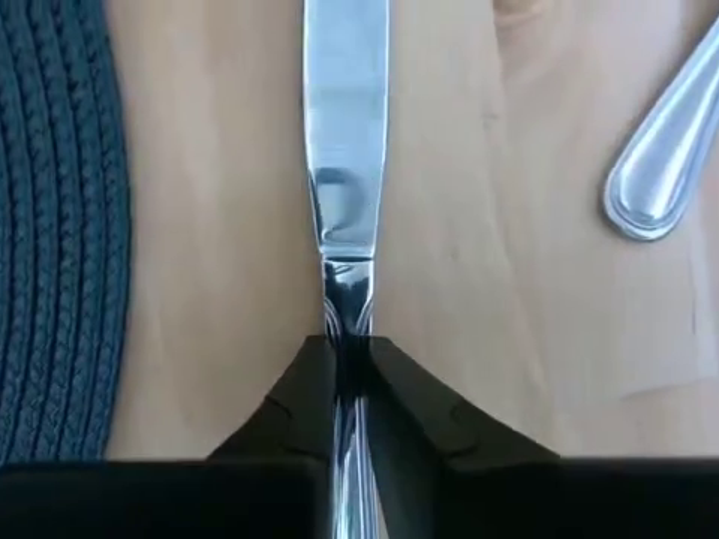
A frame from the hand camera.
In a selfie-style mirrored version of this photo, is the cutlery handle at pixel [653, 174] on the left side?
yes
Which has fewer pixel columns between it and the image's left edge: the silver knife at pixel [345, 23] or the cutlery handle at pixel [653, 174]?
the silver knife
